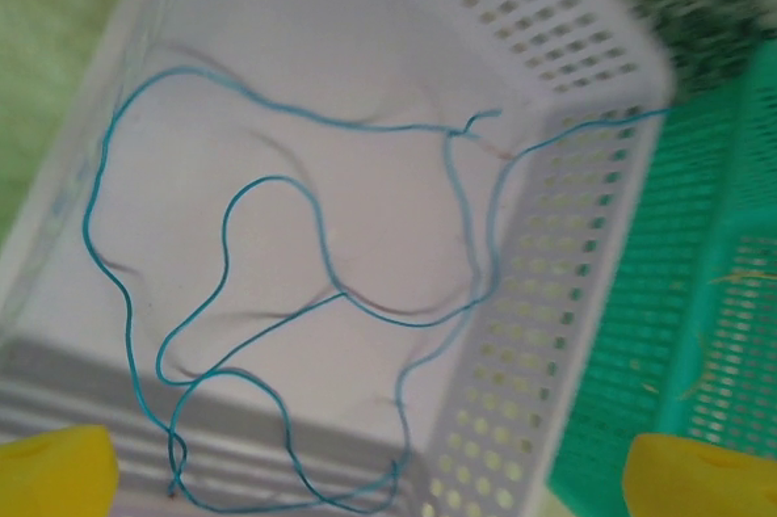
Q1. The teal basket at 689,318 vs. the lavender basket at 586,277 — which is nearer the gripper?
A1. lavender basket

